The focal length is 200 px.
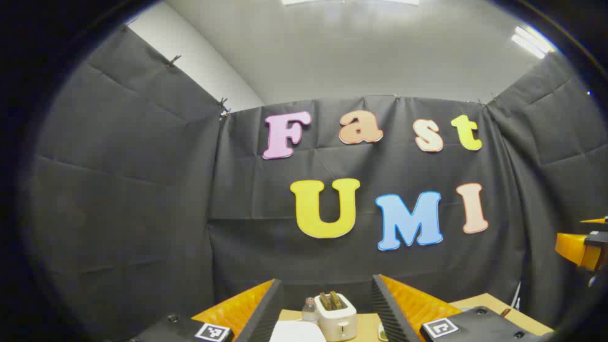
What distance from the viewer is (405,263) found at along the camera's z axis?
80.1 centimetres

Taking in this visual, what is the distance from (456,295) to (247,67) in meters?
3.692

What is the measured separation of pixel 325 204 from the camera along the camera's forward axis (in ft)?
3.368

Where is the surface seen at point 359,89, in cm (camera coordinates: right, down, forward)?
(82.2, -147.6, 274.4)

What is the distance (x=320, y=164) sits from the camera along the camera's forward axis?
1129 mm

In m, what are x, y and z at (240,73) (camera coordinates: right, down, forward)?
(-1.053, -1.810, 2.698)

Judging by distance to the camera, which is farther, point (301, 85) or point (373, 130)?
point (301, 85)

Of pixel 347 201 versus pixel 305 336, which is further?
pixel 347 201

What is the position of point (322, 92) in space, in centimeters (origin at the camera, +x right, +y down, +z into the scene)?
(27.3, -145.5, 296.9)

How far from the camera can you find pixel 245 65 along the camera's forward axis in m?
2.531

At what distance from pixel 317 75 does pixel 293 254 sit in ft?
8.963

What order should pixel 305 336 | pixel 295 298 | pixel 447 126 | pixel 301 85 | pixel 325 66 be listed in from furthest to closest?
pixel 301 85
pixel 325 66
pixel 447 126
pixel 295 298
pixel 305 336

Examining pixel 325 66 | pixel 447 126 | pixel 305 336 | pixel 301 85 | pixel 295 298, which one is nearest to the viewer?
pixel 305 336

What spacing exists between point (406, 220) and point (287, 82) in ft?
9.386

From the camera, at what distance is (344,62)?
2.315 m

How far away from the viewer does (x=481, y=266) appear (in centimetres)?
63.6

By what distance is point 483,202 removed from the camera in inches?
30.63

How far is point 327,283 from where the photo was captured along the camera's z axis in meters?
0.855

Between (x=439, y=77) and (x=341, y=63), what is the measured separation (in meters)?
1.418

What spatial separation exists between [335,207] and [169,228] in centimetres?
89.2

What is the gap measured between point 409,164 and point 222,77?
2.553 metres

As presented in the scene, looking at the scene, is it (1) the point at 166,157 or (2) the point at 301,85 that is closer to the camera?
(1) the point at 166,157

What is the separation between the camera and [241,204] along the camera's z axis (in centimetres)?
110.9
